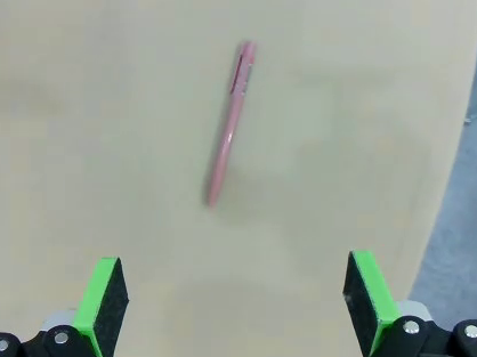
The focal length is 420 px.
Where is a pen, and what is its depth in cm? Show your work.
Position in the image: (237, 90)
Endpoints: (208, 204), (250, 41)
Size in the image = √((250 - 208)² + (204 - 41)²) = 168 px
True size ≈ 13.9 cm
Distance from the camera = focal length × true size / size in the image = 420 × 13.9 / 168 = 34.8 cm
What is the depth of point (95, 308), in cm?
11.1
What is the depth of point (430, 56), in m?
0.341
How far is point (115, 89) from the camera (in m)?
0.336
